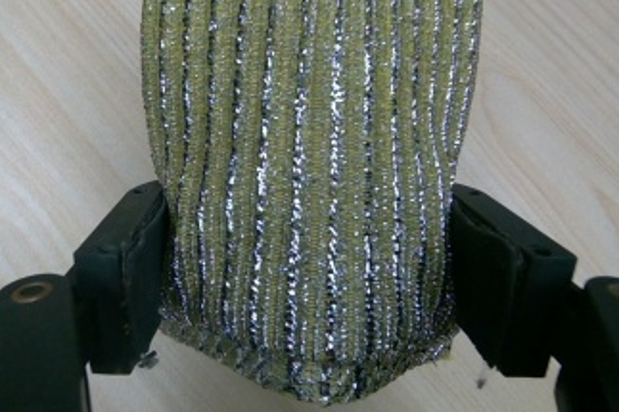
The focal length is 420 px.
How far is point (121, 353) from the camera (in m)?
0.071
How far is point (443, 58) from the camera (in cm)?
7.6
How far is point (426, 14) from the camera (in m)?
0.073
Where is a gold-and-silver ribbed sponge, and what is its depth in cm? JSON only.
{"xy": [311, 48], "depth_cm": 7.0}
